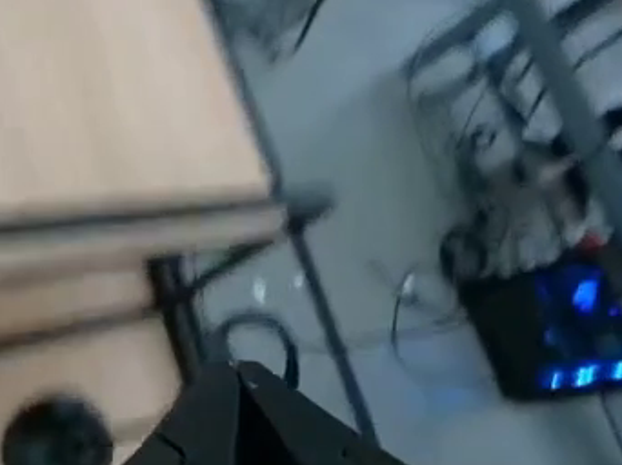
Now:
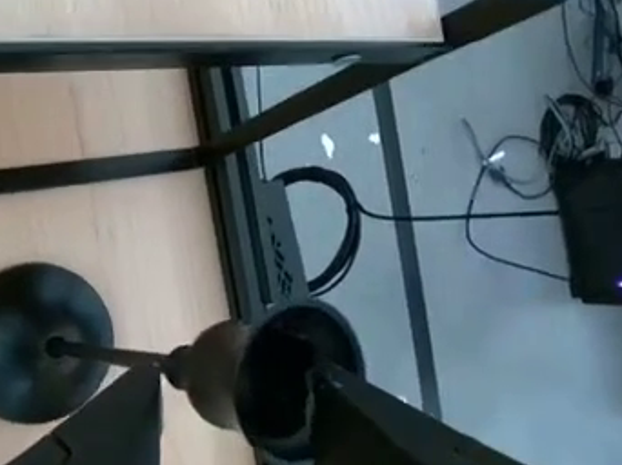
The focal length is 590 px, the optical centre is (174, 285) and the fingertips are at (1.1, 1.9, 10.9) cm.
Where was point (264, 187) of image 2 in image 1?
[210, 340]
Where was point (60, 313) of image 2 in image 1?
[73, 430]
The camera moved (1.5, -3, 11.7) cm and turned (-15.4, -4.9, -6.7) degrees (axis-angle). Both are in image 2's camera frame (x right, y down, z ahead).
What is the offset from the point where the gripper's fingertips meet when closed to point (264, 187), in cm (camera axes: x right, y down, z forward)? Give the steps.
In image 1: (210, 340)
Lens distortion: too large to triangulate
Depth by eye ~ 29.6 cm
Right of the camera = (x - centre x) * depth / focal length = (264 - 174) * 29.6 / 590 = 4.5 cm
Down from the camera = (y - centre y) * depth / focal length = (187 - 285) * 29.6 / 590 = -4.9 cm
From the fingertips = (right, down, depth) - fingertips = (4.5, -4.9, 29.6) - (1.1, 1.9, 10.9) = (3.4, -6.8, 18.7) cm
Between the fingers? no
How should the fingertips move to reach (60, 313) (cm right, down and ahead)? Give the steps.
In image 1: (73, 430)
Lens distortion: small
Without the rotation = (73, 430) rotated by (15.4, 4.9, 6.7) degrees = (120, 259)
Disparity in x = 120 - 60 = 60 px
Pixels from centre = 120 - 174 = -54 px
Depth = (focal length * move right - pixels from centre * move ahead) / disparity = (590 * 1.5 - (-54) * 11.7) / 60 = (885 - (-631.8)) / 60 = 1516.8 / 60 = 25.3 cm
Right of the camera = (x - centre x) * depth / focal length = (60 - 174) * 25.3 / 590 = -4.9 cm
Down from the camera = (y - centre y) * depth / focal length = (313 - 285) * 25.3 / 590 = 1.2 cm
From the fingertips = (right, down, depth) - fingertips = (-4.9, 1.2, 25.3) - (1.1, 1.9, 10.9) = (-6.0, -0.7, 14.4) cm
Between the fingers? no
